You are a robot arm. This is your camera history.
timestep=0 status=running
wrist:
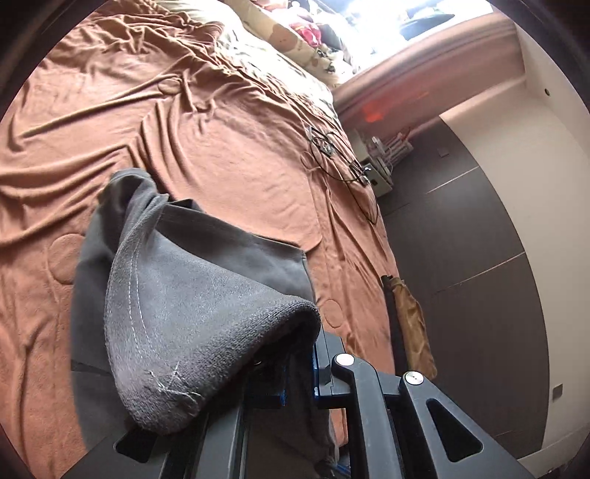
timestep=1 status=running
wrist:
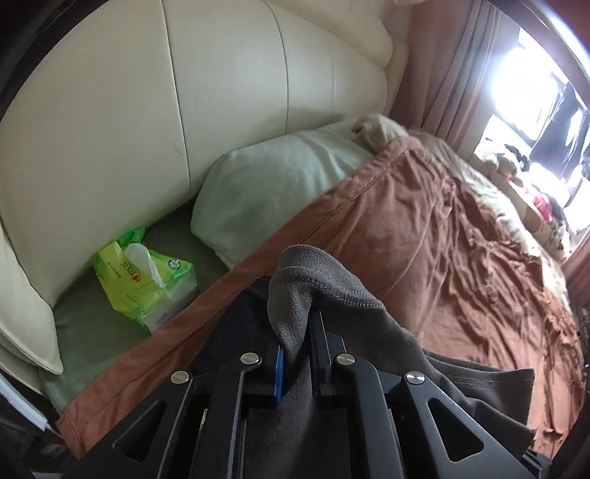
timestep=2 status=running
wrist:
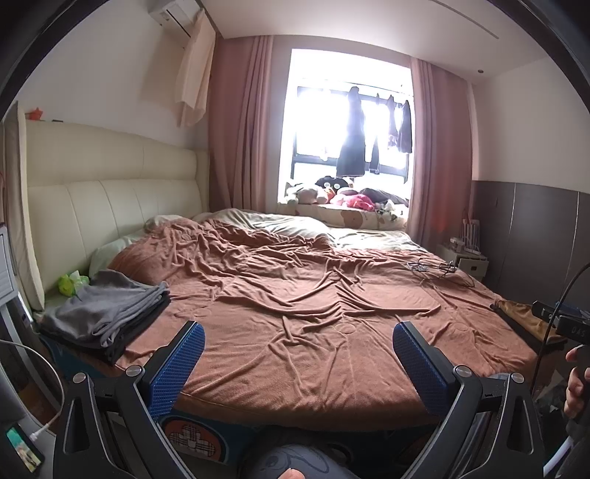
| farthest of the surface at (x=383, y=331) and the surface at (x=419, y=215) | The surface at (x=419, y=215) |
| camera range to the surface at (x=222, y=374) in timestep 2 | 13.4 in |
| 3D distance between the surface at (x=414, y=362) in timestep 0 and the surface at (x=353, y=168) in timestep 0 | 24.2 in |
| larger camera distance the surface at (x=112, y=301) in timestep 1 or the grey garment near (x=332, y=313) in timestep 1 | The surface at (x=112, y=301) in timestep 1 |
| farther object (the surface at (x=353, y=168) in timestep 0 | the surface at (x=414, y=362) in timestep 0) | The surface at (x=353, y=168) in timestep 0 |
